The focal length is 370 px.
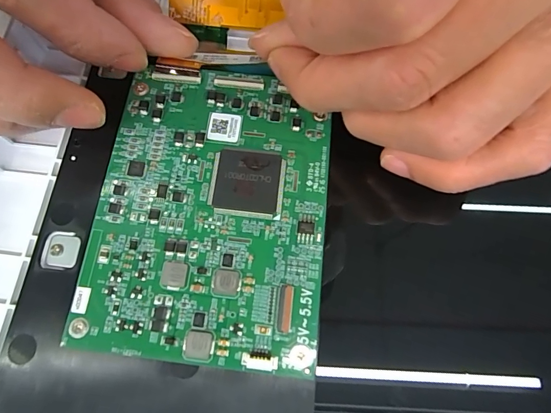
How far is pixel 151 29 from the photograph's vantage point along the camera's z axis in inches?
4.58

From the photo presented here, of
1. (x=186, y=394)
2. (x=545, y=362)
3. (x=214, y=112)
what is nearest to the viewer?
(x=186, y=394)

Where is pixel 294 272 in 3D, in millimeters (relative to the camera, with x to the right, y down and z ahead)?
(6, 19, 109)

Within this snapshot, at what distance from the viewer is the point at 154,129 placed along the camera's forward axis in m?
0.121

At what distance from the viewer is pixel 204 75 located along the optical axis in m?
0.129

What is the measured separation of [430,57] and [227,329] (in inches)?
3.35

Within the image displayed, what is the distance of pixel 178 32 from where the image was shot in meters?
0.120

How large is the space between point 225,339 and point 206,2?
0.120 m

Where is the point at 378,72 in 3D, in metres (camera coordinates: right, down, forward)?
(0.024, -0.032, 0.090)

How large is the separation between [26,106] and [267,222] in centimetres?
7.2

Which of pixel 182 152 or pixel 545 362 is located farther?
pixel 545 362

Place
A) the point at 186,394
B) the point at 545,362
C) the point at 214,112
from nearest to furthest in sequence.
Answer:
1. the point at 186,394
2. the point at 214,112
3. the point at 545,362

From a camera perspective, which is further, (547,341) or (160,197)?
(547,341)

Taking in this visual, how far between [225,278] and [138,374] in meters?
0.035

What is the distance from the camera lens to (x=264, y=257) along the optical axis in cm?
11.0

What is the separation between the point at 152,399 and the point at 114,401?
10 mm

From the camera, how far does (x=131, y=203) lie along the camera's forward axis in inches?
4.45

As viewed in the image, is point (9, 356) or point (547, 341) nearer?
point (9, 356)

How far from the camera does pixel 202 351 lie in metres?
0.100

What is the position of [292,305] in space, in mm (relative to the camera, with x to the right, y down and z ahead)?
(5, 28, 106)

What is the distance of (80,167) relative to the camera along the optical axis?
121mm

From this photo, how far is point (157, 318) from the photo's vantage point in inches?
4.05

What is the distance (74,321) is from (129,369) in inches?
0.80
